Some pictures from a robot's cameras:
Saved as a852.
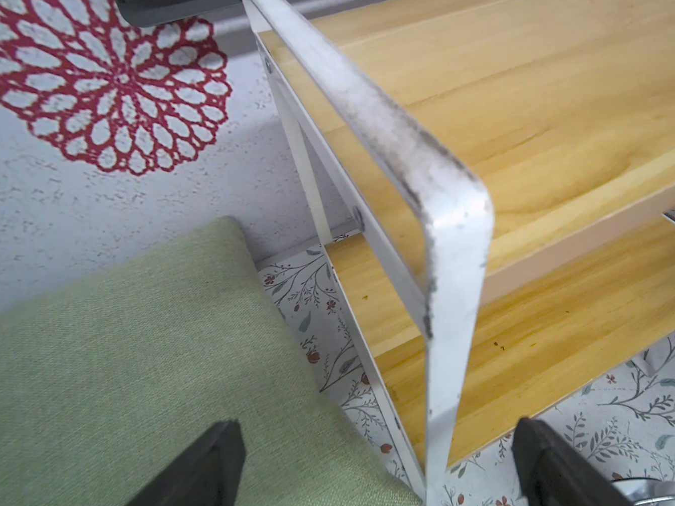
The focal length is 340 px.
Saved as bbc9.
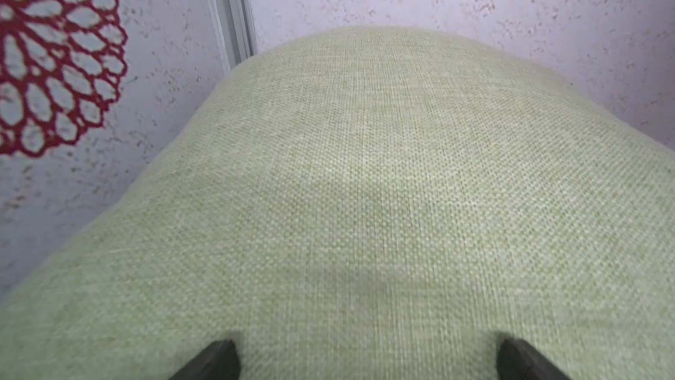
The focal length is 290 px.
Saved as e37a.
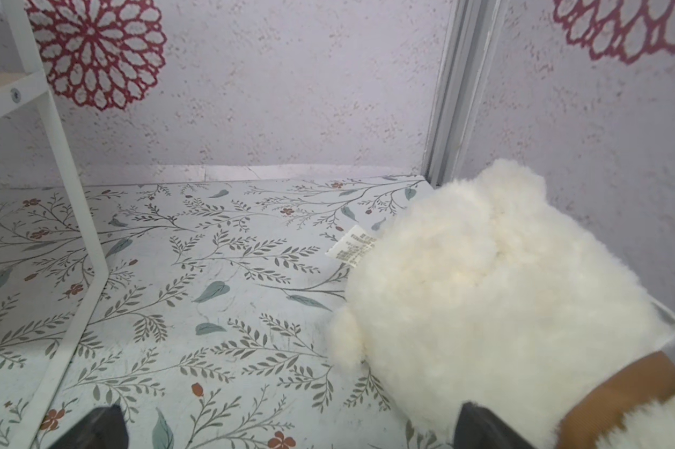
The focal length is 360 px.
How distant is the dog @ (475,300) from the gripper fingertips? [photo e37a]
12.9 cm
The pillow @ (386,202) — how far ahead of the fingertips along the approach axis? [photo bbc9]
4.6 cm
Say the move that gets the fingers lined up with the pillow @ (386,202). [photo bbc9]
0.4 cm to the right, 2.7 cm up
